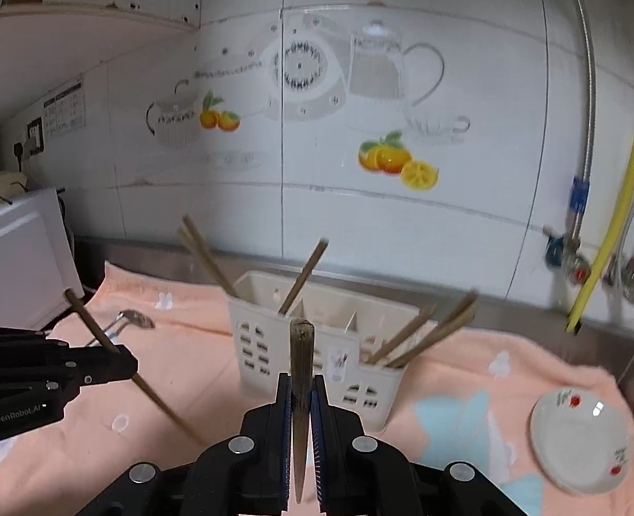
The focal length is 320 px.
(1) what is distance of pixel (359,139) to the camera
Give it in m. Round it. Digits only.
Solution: 0.37
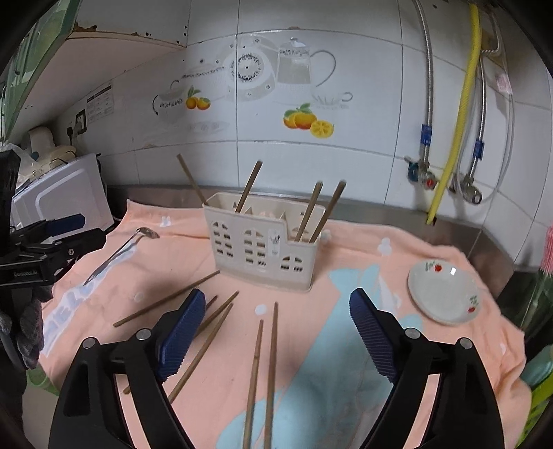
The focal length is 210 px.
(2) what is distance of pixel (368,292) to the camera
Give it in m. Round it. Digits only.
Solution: 0.37
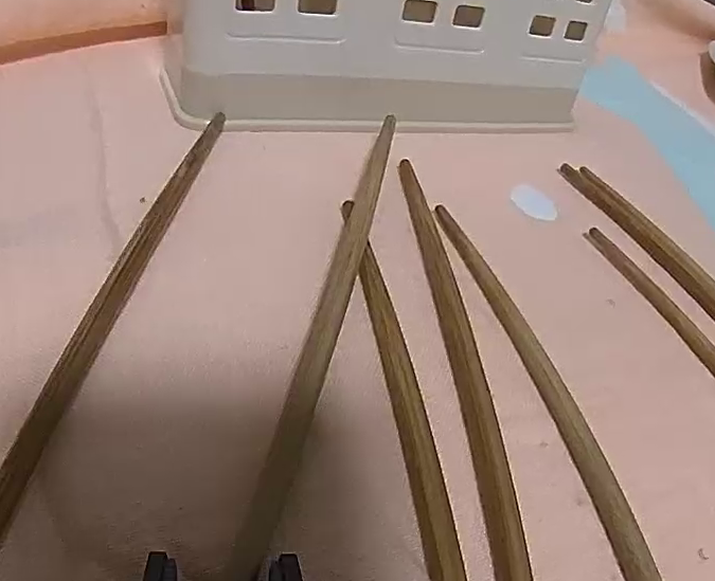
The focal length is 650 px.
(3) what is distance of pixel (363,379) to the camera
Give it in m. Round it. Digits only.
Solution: 0.16
